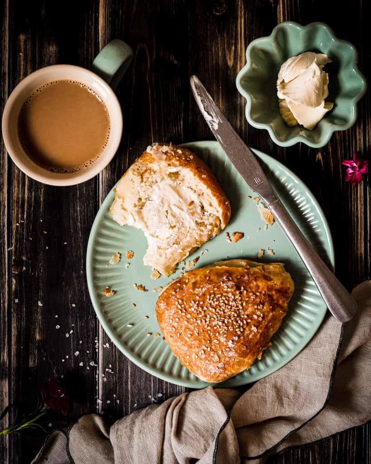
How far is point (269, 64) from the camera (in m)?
0.471
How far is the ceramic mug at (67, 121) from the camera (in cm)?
47.3
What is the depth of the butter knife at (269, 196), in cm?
48.7
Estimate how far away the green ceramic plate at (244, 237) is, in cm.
50.8
